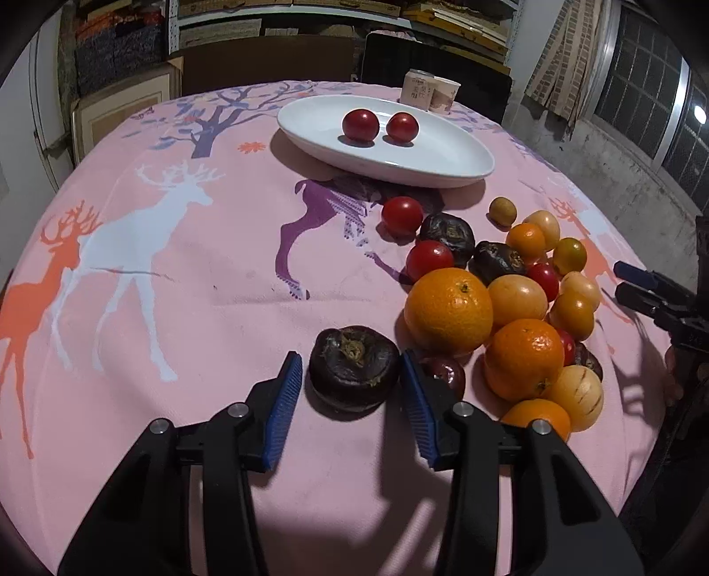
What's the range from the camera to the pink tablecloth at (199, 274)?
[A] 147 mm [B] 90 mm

A

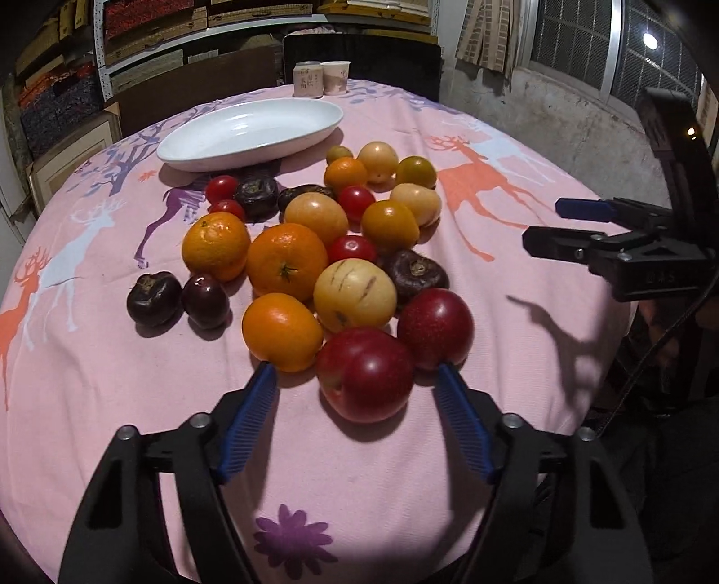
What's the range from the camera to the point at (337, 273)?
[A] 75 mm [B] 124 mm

B

